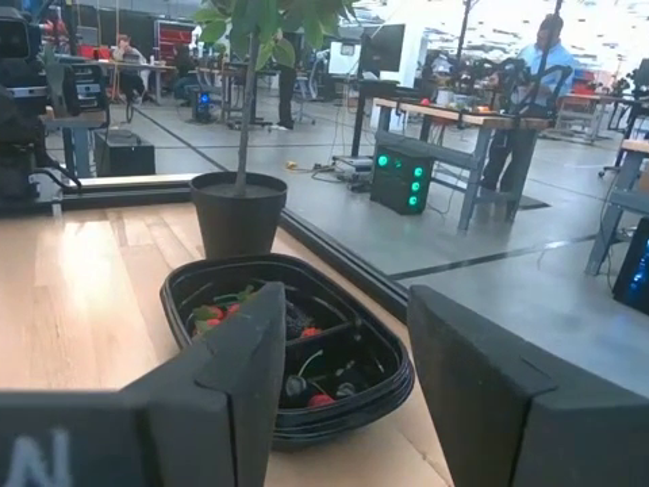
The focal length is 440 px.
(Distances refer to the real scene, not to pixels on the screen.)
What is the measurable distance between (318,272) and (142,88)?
17.851 feet

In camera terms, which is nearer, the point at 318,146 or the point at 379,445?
the point at 379,445

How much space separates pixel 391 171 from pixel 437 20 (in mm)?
1547

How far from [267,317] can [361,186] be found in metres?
4.328

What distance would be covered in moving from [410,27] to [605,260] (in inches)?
99.22

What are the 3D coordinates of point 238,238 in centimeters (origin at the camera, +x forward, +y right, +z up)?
(51.4, -10.2, 0.6)

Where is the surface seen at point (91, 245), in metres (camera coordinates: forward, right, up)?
(0.556, -0.305, -0.003)

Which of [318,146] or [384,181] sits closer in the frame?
[384,181]

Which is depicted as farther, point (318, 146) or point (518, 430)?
point (318, 146)

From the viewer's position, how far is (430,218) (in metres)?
3.736

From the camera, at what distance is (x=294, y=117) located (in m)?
5.612

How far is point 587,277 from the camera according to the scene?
285.6cm

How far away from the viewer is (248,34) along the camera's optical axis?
0.421 m

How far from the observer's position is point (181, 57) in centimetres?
516.4

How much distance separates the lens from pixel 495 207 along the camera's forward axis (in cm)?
407.0

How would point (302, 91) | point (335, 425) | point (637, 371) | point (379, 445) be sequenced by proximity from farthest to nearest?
point (302, 91), point (637, 371), point (379, 445), point (335, 425)

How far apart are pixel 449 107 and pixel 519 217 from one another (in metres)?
1.382

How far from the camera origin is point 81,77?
0.521m

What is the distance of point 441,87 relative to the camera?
359.8 centimetres

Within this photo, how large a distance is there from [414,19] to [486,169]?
154.6 cm

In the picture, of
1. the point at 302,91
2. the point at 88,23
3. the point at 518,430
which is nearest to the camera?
the point at 518,430

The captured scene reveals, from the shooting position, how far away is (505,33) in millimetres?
4263

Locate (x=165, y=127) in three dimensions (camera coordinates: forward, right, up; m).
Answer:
(5.022, -1.855, 1.348)
